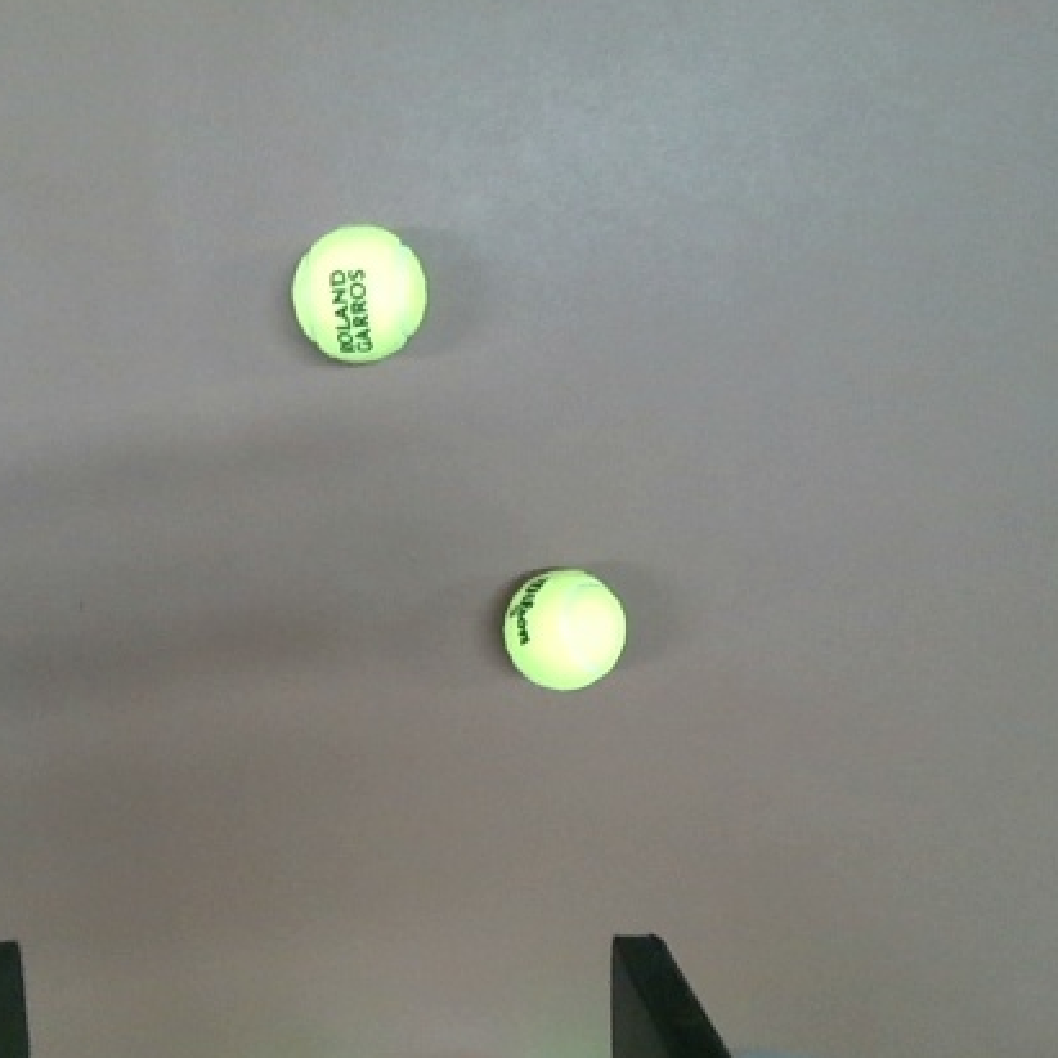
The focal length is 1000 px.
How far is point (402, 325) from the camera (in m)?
0.508
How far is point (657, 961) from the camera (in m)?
0.138
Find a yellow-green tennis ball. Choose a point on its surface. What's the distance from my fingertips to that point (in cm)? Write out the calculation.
Where the fingertips would meet: at (318, 956), depth ≈ 16.4 cm
Yellow-green tennis ball: at (359, 281), depth ≈ 49.1 cm
Forward = object depth - fingertip depth = 49.1 - 16.4 = 32.7 cm
Right of the fingertips ≈ -0.2 cm
Down from the fingertips ≈ -21.4 cm
Total distance = sqrt(forward^2 + right^2 + down^2) = sqrt(32.7^2 + (-0.2)^2 + (-21.4)^2) = 39.1 cm
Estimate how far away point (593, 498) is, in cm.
57.9
